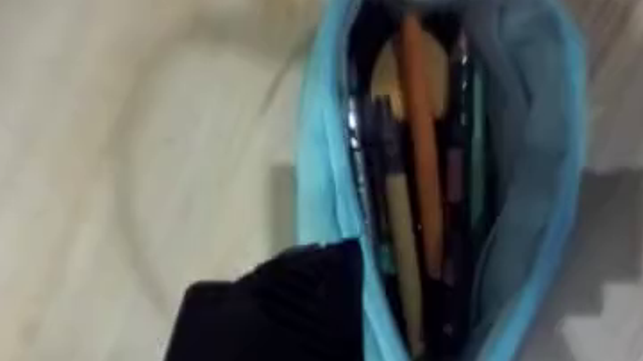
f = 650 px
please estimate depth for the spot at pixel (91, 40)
approximately 326 mm
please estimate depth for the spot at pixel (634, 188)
approximately 315 mm
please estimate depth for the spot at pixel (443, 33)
approximately 287 mm
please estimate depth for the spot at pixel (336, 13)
approximately 232 mm
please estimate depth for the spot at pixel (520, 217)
approximately 243 mm
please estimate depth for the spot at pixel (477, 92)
approximately 283 mm
